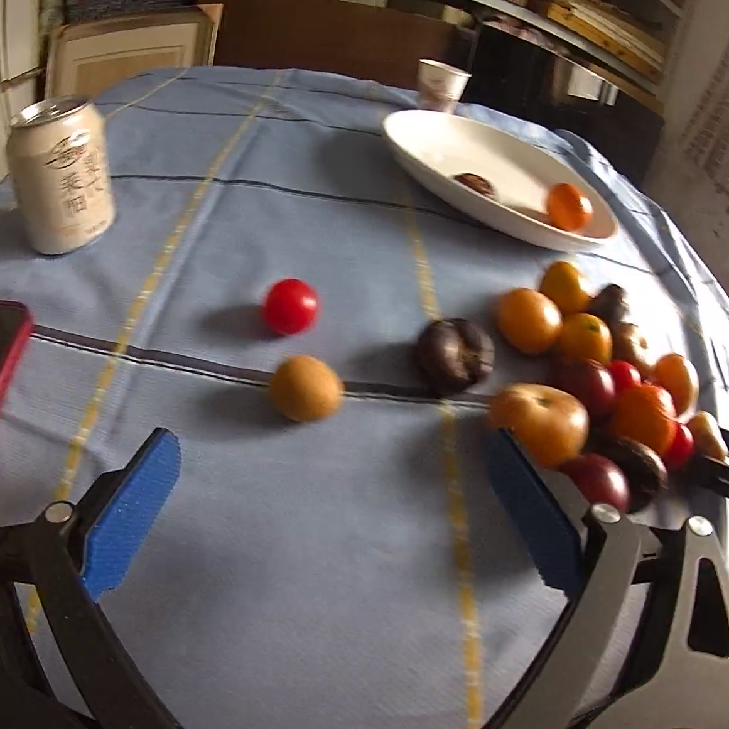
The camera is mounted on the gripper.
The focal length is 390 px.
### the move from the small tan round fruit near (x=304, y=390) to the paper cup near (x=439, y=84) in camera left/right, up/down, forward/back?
Right by 16.3 centimeters, up by 36.6 centimeters, forward by 30.6 centimeters

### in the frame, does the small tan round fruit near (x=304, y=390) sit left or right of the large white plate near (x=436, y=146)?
Left

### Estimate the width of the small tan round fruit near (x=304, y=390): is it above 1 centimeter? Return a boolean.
True

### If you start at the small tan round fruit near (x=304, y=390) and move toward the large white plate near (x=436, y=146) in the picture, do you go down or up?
Up

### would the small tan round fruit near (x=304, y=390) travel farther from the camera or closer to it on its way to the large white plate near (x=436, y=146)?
Farther

